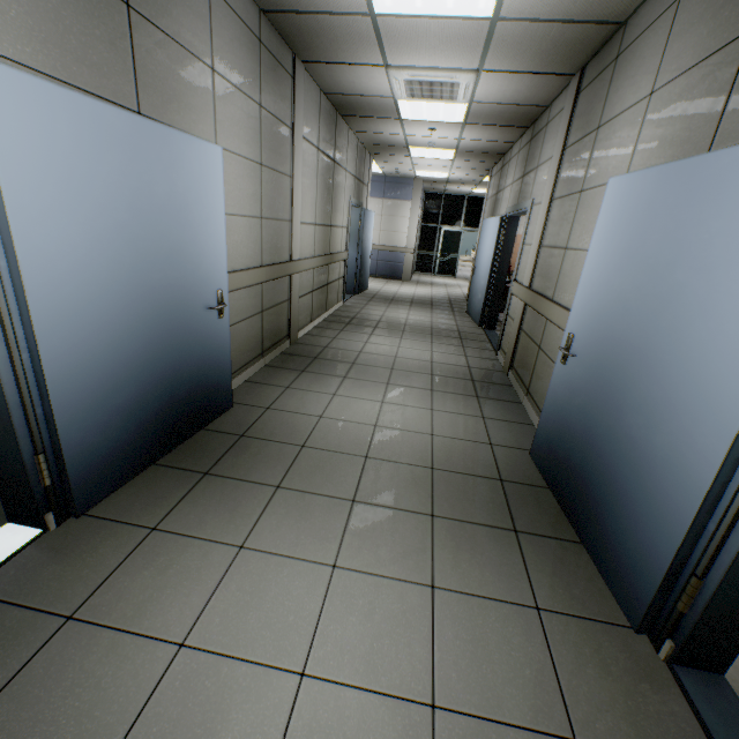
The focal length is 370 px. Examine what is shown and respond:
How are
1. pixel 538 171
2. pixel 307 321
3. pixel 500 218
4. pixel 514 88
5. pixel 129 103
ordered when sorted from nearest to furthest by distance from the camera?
1. pixel 129 103
2. pixel 514 88
3. pixel 538 171
4. pixel 307 321
5. pixel 500 218

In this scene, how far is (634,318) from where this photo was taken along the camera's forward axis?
1909mm

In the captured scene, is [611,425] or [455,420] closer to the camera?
[611,425]

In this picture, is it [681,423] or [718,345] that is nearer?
[718,345]

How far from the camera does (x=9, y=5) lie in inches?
56.7

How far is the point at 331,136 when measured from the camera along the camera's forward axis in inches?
228

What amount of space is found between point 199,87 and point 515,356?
4.09 metres

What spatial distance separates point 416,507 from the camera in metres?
2.34

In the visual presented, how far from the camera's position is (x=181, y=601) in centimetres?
164

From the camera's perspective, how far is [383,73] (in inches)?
166

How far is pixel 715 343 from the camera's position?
1426 mm

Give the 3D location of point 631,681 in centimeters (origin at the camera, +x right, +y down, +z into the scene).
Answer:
(107, 127, 150)

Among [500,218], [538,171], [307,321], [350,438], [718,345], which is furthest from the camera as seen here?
[500,218]

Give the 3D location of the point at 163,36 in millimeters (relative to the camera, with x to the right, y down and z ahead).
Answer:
(-1231, -1990, 2207)

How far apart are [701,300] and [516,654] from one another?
166 centimetres

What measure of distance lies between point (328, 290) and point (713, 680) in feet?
21.1

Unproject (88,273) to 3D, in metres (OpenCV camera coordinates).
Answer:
(-1.37, -0.47, 1.80)

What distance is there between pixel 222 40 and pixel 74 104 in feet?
5.73

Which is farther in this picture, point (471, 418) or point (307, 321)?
point (307, 321)

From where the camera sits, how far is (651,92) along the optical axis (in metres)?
2.37

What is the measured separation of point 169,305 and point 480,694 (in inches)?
100

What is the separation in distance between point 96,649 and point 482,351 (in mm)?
5356

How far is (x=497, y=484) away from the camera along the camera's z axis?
2.65 meters
